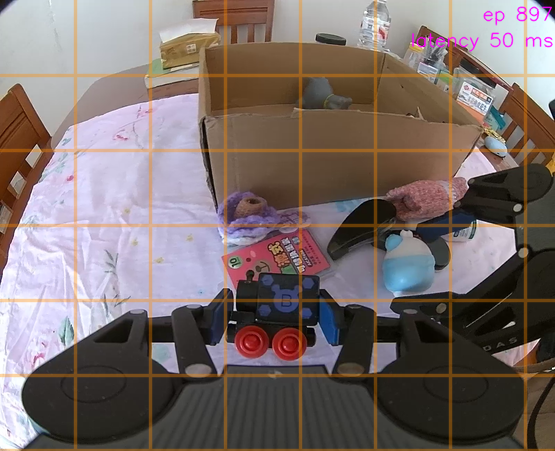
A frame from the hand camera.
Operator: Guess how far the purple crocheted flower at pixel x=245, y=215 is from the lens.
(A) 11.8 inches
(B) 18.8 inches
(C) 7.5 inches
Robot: C
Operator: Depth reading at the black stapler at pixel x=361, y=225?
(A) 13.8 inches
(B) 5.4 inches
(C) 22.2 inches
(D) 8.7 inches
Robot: D
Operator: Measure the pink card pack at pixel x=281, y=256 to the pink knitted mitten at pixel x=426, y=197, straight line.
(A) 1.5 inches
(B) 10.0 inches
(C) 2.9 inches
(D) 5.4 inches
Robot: D
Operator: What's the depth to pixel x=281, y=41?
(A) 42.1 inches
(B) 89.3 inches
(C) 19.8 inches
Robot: A
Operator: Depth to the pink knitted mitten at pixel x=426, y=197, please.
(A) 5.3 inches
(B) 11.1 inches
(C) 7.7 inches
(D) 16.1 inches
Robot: C
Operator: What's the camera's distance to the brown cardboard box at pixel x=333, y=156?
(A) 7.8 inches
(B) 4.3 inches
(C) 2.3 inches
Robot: A
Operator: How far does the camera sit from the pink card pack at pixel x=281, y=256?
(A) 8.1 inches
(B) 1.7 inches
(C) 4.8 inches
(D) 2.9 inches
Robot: A
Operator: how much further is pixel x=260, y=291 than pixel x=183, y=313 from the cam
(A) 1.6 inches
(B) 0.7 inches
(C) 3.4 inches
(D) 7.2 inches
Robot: A
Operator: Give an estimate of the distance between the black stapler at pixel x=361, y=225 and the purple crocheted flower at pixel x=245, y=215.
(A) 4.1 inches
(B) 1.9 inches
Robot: A
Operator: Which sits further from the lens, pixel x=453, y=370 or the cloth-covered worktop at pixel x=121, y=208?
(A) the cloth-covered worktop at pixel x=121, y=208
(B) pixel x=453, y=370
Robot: A
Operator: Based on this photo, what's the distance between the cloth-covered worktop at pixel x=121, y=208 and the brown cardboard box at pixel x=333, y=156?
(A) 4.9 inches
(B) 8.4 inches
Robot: B
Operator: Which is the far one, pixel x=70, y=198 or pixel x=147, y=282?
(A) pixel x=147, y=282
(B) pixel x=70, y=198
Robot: B
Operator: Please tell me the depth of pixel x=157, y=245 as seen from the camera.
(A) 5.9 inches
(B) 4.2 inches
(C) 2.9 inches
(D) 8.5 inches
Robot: D
